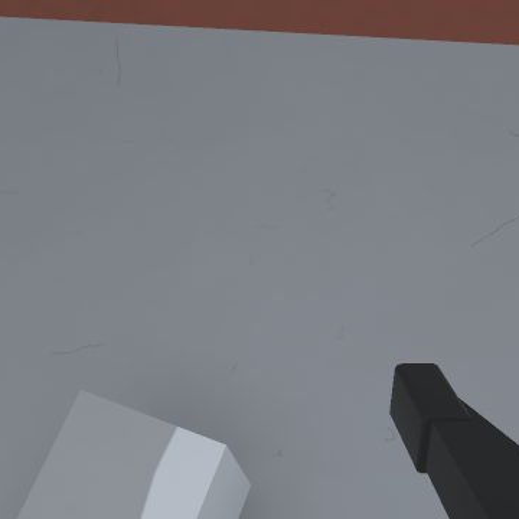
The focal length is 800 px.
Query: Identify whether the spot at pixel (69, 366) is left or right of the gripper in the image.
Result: Left.
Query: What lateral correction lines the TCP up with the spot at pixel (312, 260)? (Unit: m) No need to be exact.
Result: 0.05 metres to the right.
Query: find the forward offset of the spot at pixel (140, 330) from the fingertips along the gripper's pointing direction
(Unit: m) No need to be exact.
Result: Approximately 0.09 metres.
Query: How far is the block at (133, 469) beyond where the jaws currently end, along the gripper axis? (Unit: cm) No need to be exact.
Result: Approximately 1 centimetre.
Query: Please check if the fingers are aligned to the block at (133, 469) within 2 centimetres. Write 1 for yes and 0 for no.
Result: 0
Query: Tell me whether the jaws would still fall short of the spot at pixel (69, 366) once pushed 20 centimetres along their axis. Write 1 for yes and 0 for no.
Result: 0
